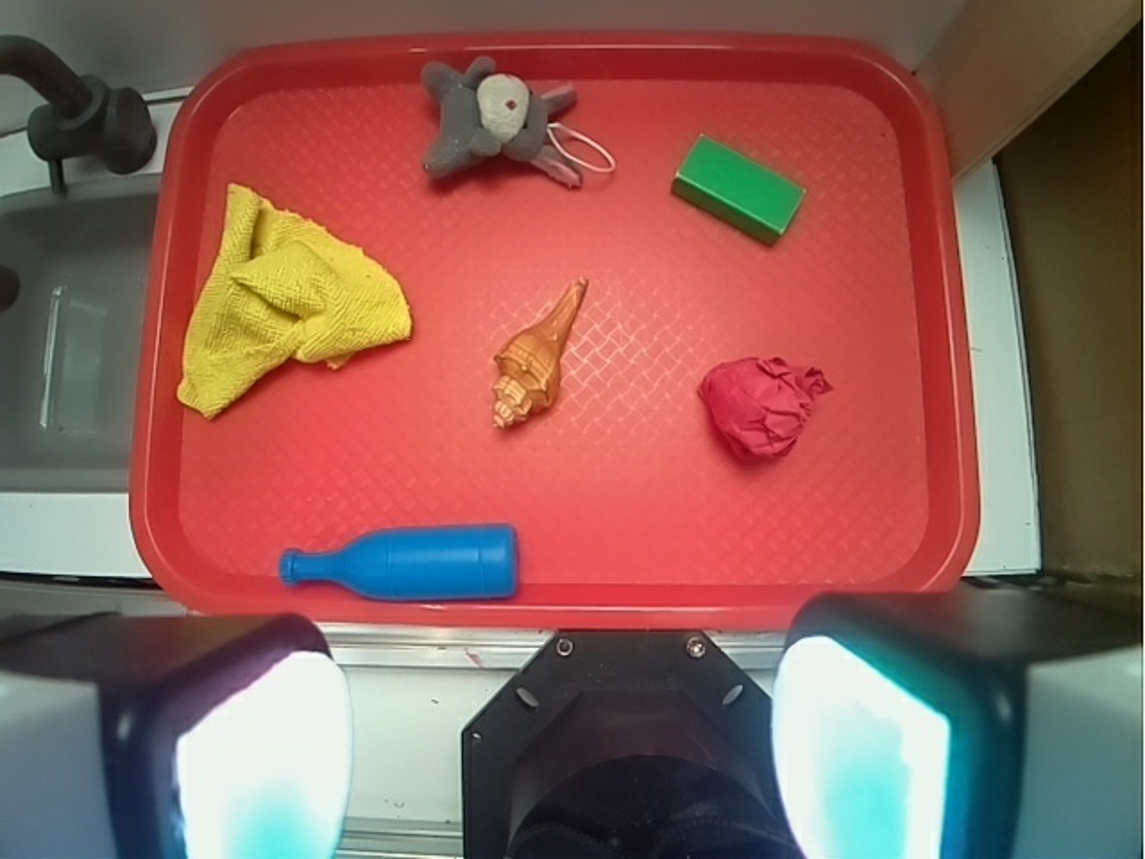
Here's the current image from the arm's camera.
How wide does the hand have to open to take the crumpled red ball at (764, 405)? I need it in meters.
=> roughly 0.052 meters
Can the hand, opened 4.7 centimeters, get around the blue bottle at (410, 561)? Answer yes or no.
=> Yes
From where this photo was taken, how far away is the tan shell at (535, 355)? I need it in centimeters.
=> 29.4 centimeters, roughly.
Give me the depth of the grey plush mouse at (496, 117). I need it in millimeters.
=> Approximately 298 millimeters.
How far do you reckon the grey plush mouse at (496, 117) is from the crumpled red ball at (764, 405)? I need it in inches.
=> I get 7.8 inches.
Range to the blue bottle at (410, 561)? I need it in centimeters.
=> Roughly 27.4 centimeters from the viewpoint.
